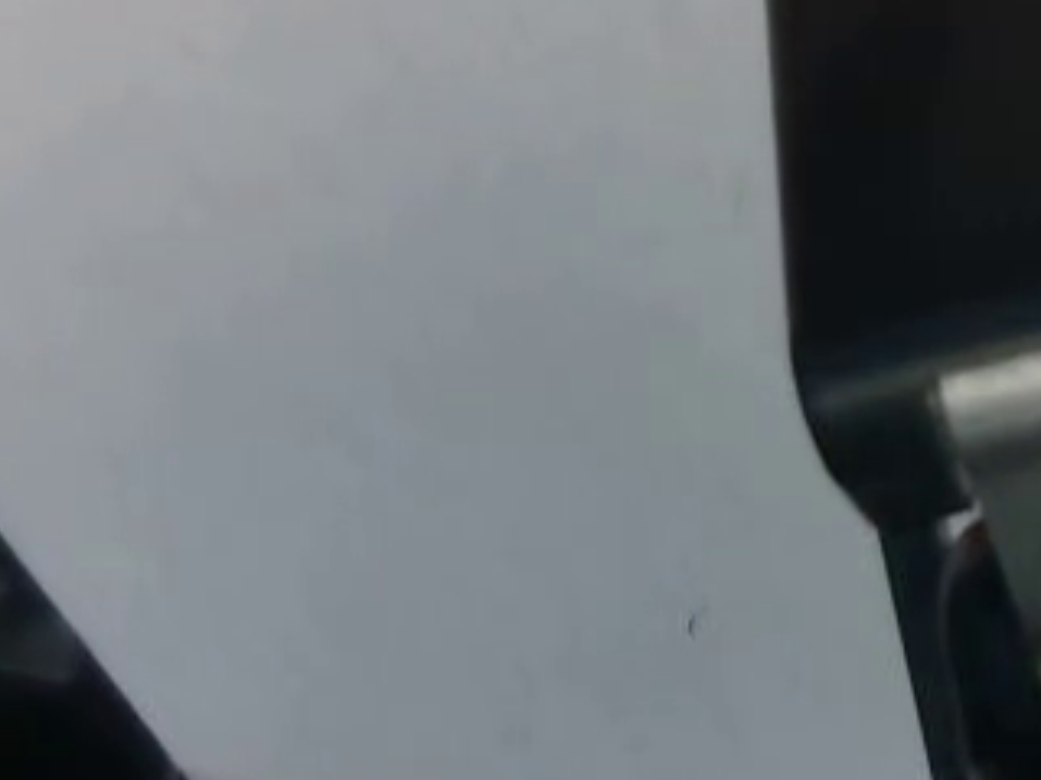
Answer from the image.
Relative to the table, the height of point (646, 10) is 0.00 metres.
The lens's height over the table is 0.52 metres.
